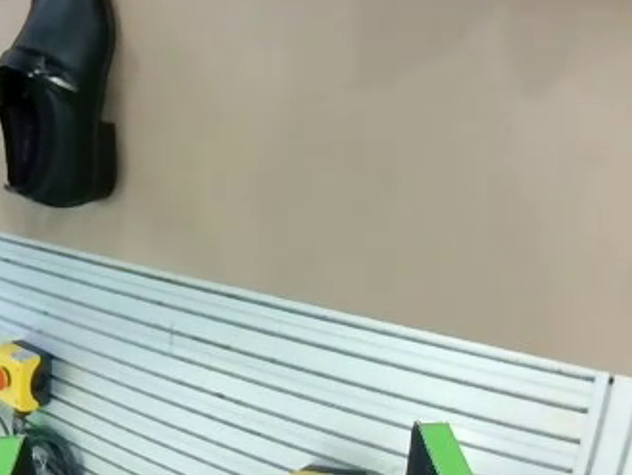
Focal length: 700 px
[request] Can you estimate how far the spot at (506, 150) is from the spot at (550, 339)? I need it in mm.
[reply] 134 millimeters
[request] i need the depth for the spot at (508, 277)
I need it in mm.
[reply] 483 millimeters
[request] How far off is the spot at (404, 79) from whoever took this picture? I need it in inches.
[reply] 19.9 inches
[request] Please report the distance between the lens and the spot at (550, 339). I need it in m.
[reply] 0.472 meters
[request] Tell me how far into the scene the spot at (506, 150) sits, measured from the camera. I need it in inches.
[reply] 18.7 inches
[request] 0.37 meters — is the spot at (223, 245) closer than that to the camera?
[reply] no
